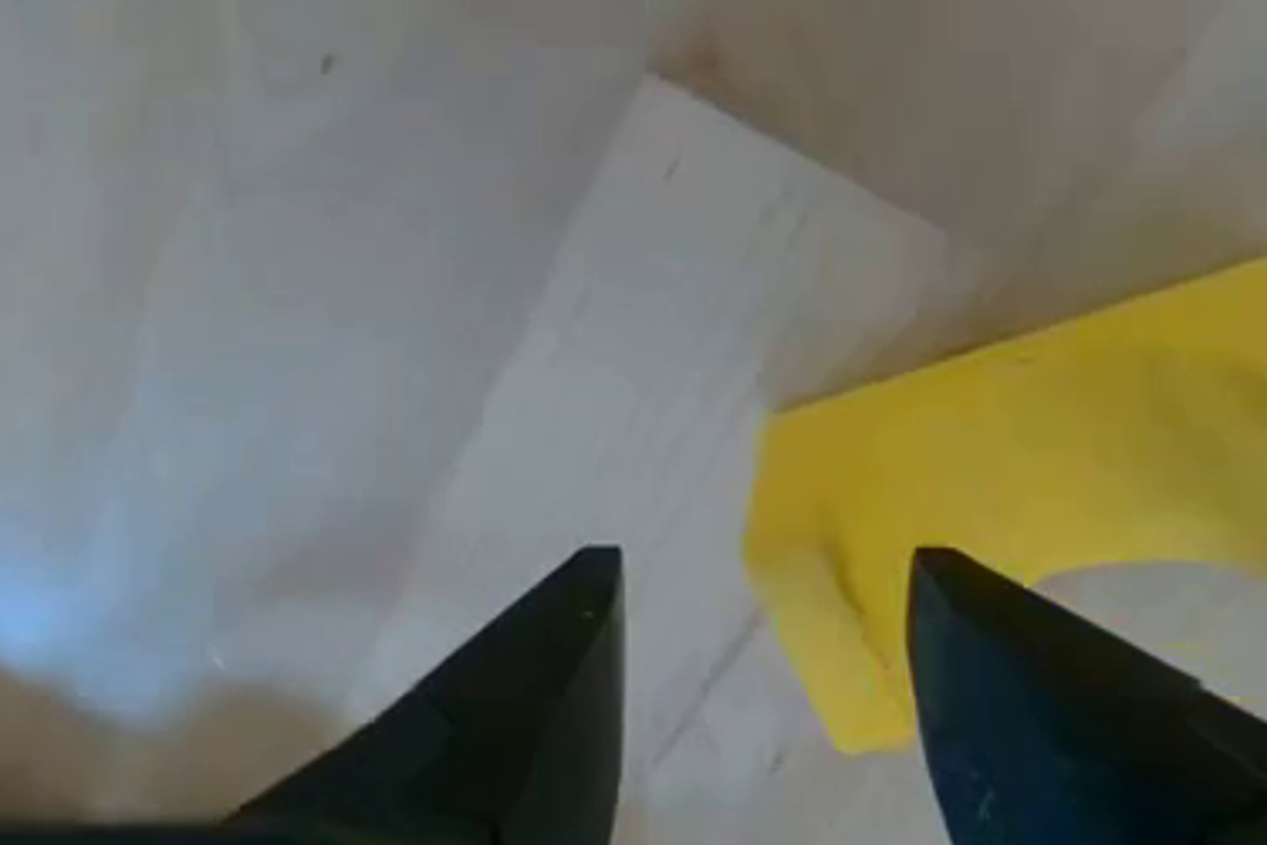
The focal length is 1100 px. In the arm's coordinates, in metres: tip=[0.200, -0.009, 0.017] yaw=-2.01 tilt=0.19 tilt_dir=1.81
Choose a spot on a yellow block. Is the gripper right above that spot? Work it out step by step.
Yellow block: pixel (1180, 427)
Where the gripper would land: (754, 554)
Gap right in the picture ≈ 0.043 m
Gap up in the picture ≈ 0.016 m
Picture right, in the arm's axes = (cos(yaw), sin(yaw)) = (cos(-2.01), sin(-2.01)) = (-0.425, -0.905)
Picture up, in the arm's axes = (-sin(yaw), cos(yaw)) = (0.905, -0.425)
Move = gap right × picture right + gap up × picture up = 0.043 × (-0.425, -0.905) + 0.016 × (0.905, -0.425) = (-0.004, -0.046) m
Goal = tip + move = (0.200, -0.009) + (-0.004, -0.046) = (0.196, -0.055) m
Length of the move = √((-0.004)² + (-0.046)²) = 0.046 m
Lined up (within 0.02 m)? 0.046 ≥ 0.02, so no
